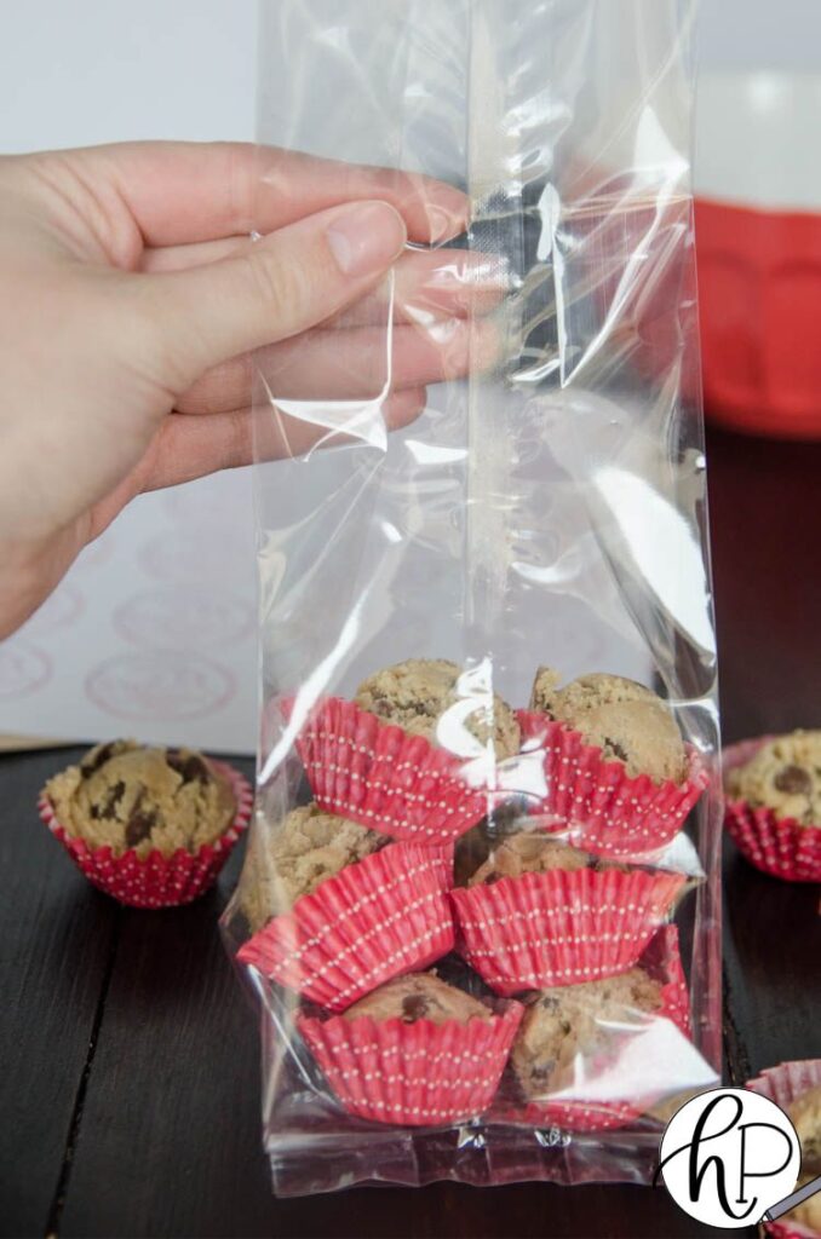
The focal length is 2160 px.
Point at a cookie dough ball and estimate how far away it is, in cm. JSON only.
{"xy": [143, 799], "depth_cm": 49.4}
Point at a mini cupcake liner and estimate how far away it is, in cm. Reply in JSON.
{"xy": [560, 926], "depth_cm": 40.5}
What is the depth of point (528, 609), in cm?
42.5
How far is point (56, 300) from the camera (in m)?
0.41
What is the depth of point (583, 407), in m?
0.42
